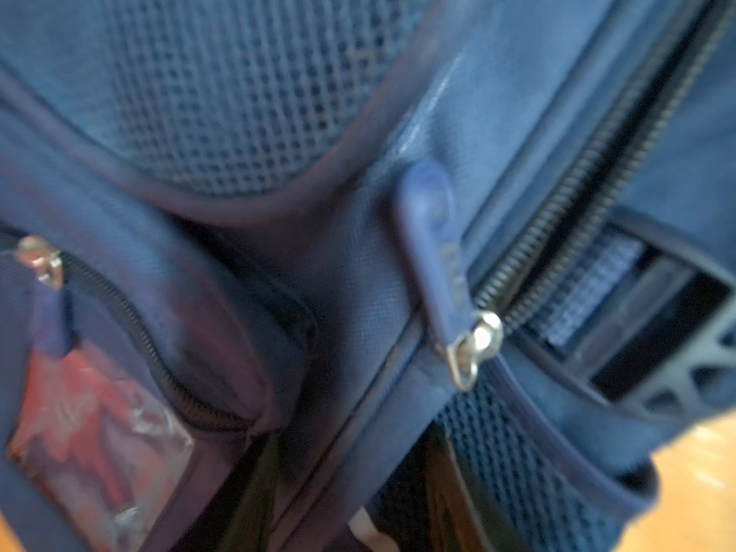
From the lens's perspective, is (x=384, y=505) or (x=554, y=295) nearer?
(x=554, y=295)

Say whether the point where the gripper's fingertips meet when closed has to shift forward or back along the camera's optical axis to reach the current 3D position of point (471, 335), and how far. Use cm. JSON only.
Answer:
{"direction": "back", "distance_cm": 2.9}

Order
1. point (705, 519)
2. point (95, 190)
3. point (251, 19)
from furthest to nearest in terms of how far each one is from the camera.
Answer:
point (705, 519) > point (95, 190) > point (251, 19)

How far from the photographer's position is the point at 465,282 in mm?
63

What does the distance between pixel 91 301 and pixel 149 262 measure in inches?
1.27

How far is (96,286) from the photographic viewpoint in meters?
0.086

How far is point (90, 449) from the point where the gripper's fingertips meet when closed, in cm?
10.4

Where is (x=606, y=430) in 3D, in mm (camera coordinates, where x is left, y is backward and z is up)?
(-53, -74, -32)

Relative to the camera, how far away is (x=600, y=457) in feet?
0.248

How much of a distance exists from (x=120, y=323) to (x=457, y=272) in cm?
9.9

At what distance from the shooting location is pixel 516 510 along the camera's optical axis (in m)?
0.079

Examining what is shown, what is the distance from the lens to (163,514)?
0.110m

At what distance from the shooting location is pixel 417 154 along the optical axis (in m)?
0.058

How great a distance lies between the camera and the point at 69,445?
4.68 inches

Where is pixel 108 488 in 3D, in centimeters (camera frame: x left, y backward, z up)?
(10.2, -11.7, -7.8)

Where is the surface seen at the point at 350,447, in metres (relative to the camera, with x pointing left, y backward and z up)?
(0.005, -0.079, -0.040)

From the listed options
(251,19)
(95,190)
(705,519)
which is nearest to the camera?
(251,19)

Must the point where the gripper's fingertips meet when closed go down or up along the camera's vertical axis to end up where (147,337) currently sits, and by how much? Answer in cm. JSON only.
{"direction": "up", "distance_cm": 3.1}

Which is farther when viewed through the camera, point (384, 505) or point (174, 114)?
point (384, 505)

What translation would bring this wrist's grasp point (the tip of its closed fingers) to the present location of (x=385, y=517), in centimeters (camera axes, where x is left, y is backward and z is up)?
(-1.1, 0.5, -1.6)

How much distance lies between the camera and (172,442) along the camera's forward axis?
0.103m

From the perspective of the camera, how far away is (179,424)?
0.100 metres

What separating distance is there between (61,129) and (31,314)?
75 mm

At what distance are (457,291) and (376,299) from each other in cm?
1.7

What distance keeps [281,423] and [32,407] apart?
0.123 m

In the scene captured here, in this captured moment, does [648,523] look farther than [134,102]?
Yes
